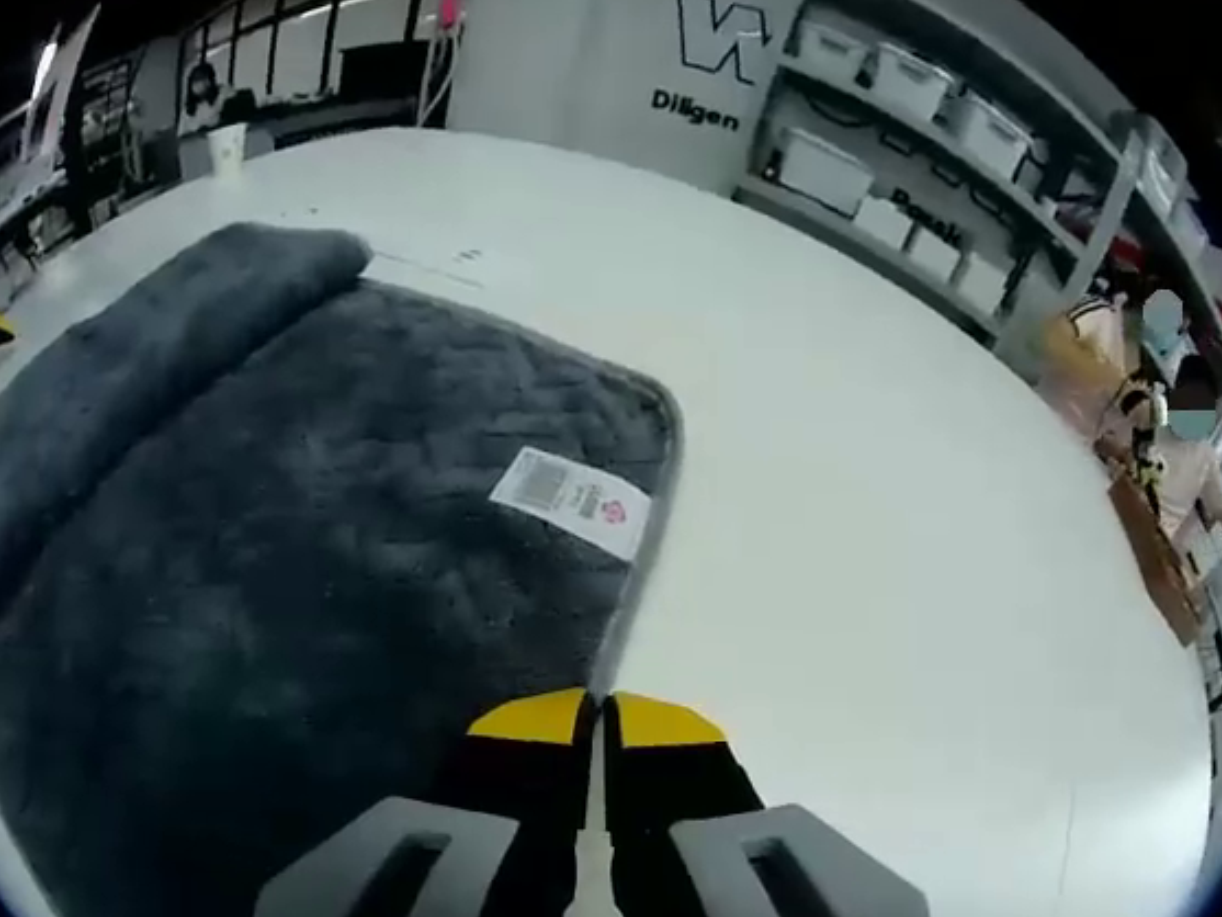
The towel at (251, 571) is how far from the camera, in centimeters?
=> 11.8 cm
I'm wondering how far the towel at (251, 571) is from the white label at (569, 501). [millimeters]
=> 111 mm
